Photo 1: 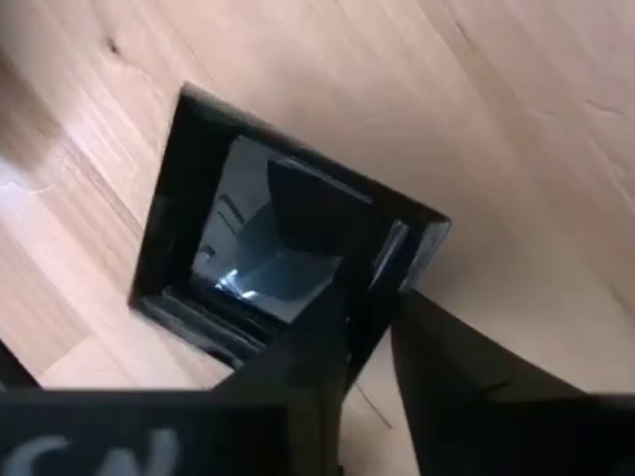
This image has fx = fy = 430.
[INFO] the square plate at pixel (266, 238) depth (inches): 4.2
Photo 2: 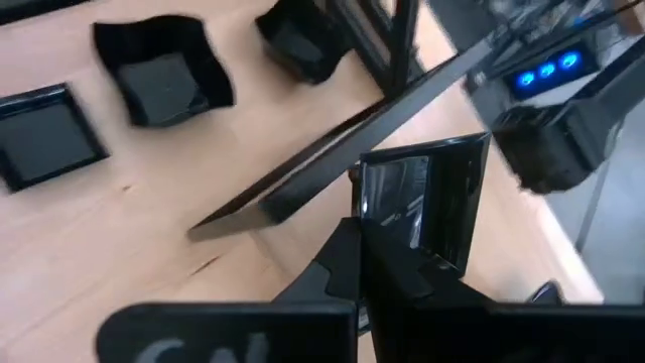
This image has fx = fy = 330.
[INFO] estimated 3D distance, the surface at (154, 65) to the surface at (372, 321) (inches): 11.3
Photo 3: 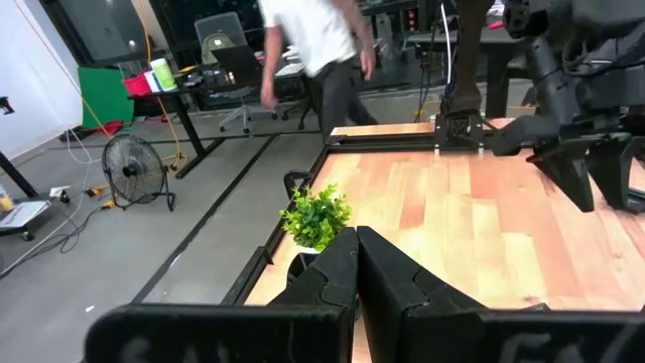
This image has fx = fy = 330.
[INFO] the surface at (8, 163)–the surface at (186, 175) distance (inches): 50.3
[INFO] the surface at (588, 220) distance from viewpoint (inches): 22.1
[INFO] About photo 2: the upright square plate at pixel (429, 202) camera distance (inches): 5.1
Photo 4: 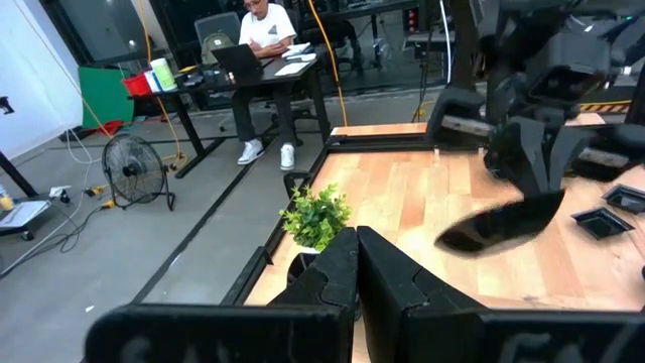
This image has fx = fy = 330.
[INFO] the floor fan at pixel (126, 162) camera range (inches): 90.9
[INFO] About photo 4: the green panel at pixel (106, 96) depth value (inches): 139.0
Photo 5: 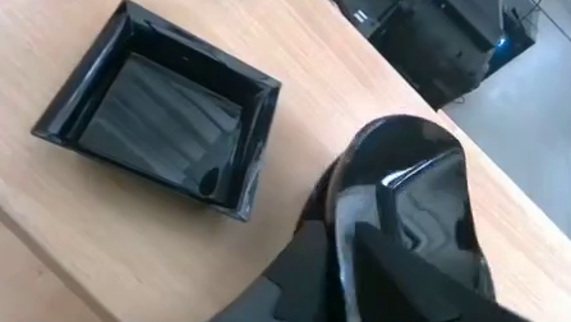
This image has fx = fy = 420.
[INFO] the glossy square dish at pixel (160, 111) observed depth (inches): 5.5
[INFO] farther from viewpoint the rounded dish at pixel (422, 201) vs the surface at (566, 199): surface at (566, 199)
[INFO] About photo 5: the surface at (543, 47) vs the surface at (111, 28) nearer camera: surface at (111, 28)
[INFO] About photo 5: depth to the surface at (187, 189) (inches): 5.0
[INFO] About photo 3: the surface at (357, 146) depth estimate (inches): 36.6
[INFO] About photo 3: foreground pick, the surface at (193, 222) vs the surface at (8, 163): surface at (193, 222)
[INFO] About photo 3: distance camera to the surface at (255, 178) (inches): 91.2
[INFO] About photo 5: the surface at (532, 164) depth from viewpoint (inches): 92.5
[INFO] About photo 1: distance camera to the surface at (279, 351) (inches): 2.7
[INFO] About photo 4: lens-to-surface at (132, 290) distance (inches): 66.9
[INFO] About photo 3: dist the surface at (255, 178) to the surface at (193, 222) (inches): 20.5
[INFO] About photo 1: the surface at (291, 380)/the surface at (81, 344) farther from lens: surface at (81, 344)
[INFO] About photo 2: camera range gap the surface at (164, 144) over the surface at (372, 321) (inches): 7.7
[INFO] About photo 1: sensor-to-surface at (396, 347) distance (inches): 4.0
